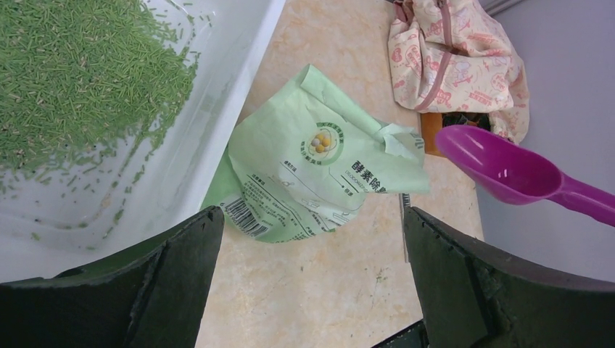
[request] After giving the photo a quarter turn to the left, is the gripper above or below the scoop at <519, 177>?
[reply] below
[request] Which image direction, left or right, takes a centred tool away from the scoop at <519, 177>?
[reply] left
